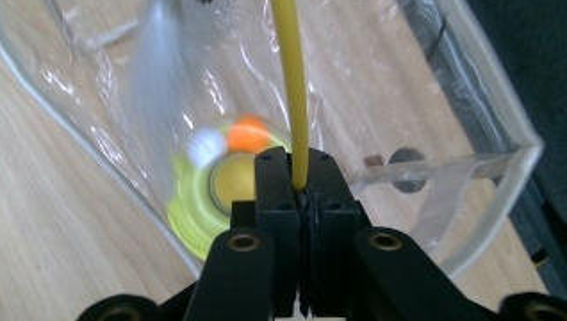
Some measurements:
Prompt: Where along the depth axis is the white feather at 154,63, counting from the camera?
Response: The estimated depth of the white feather at 154,63 from the camera is 0.357 m.

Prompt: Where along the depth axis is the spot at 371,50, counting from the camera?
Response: The estimated depth of the spot at 371,50 from the camera is 0.421 m.

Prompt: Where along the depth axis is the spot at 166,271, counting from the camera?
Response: The estimated depth of the spot at 166,271 from the camera is 0.347 m.

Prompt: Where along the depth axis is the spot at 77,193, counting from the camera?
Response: The estimated depth of the spot at 77,193 from the camera is 0.330 m.

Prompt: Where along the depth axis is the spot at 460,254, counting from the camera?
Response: The estimated depth of the spot at 460,254 from the camera is 0.199 m.

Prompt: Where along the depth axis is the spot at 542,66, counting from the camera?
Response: The estimated depth of the spot at 542,66 from the camera is 1.360 m.

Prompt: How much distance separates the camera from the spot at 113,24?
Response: In camera coordinates, the spot at 113,24 has a depth of 0.349 m.

